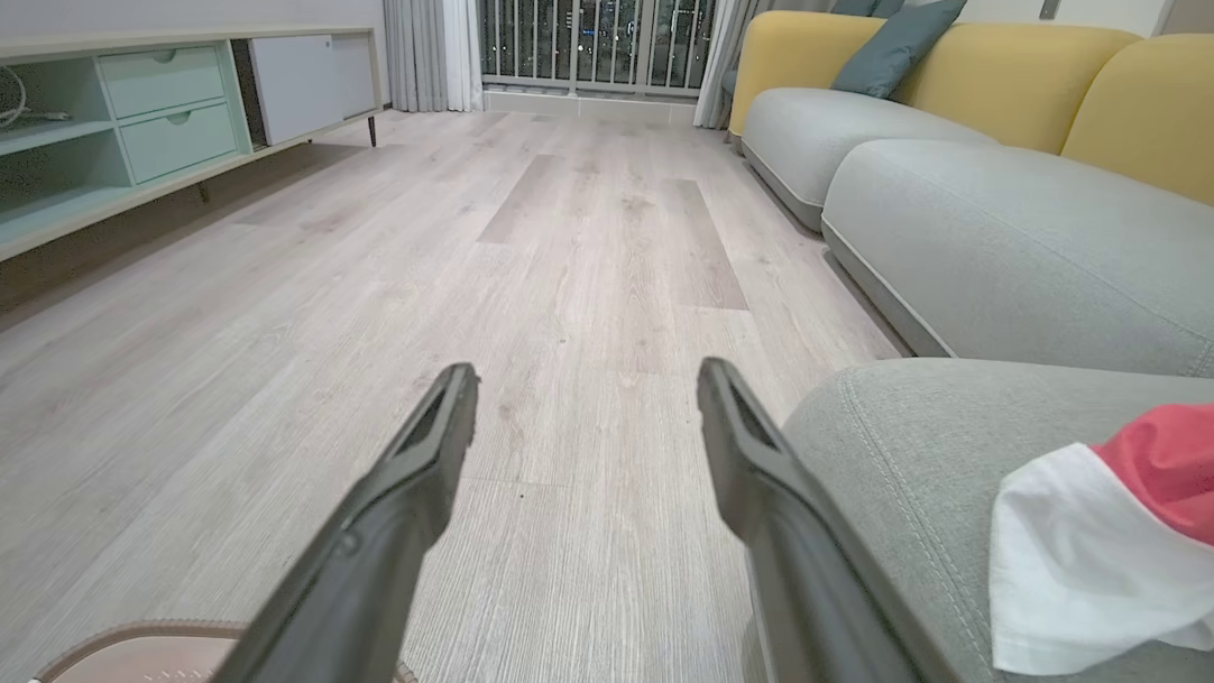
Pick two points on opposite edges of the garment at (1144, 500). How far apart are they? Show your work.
True size ≈ 9.4 cm
Edge pixels: (1137, 418), (1157, 639)
Size in the image = sqrt((1157 - 1137)^2 + (639 - 418)^2) = 222 px
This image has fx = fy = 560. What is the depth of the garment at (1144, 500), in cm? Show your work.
Depth = focal length * true size / size in the image = 560 * 9.4 / 222 = 23.7 cm
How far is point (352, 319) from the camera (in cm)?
121.3
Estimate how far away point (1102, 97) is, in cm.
144.4
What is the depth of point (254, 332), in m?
1.140
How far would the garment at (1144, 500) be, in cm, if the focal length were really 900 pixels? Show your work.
Depth = focal length * true size / size in the image = 900 * 9.4 / 222 = 38.1 cm
